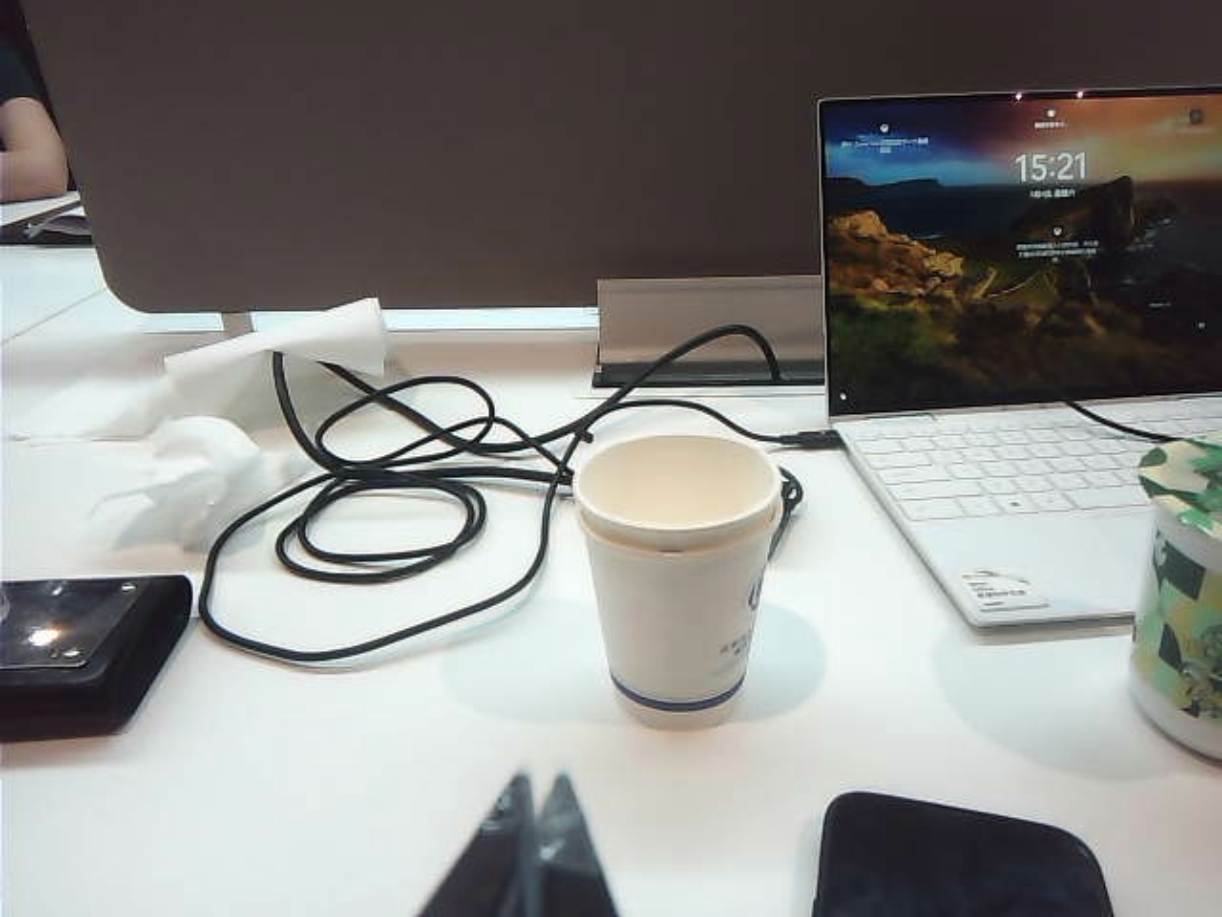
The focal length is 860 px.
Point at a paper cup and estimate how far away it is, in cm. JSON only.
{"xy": [678, 574], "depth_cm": 28.2}
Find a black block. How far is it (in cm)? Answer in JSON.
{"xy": [77, 650], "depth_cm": 33.7}
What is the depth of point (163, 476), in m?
0.510
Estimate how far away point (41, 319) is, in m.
0.804
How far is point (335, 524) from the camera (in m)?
0.467
